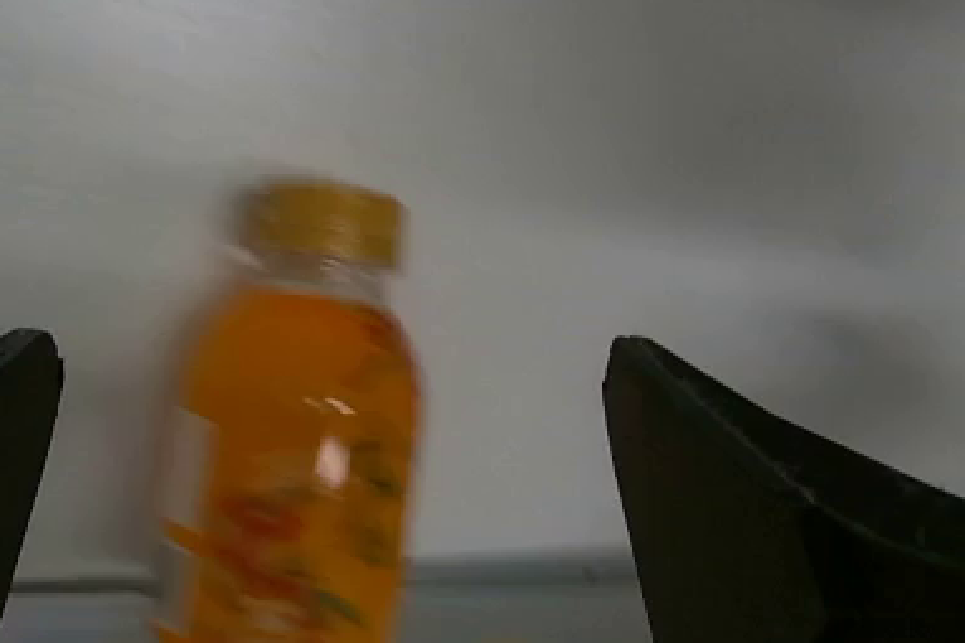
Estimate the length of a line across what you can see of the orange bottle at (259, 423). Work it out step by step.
Physical size ≈ 6.3 cm
Opposite edges: (165, 412), (415, 442)
Size in pixels = √((415 − 165)² + (442 − 412)²) = 252 px
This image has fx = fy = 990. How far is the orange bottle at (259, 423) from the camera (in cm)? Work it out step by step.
Distance from the camera = focal length × physical size / size in pixels = 990 × 6.3 / 252 = 24.8 cm
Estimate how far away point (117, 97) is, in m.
0.255
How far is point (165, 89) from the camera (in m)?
0.259
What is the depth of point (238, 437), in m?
0.232
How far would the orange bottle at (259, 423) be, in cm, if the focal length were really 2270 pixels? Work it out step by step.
Distance from the camera = focal length × physical size / size in pixels = 2270 × 6.3 / 252 = 56.8 cm
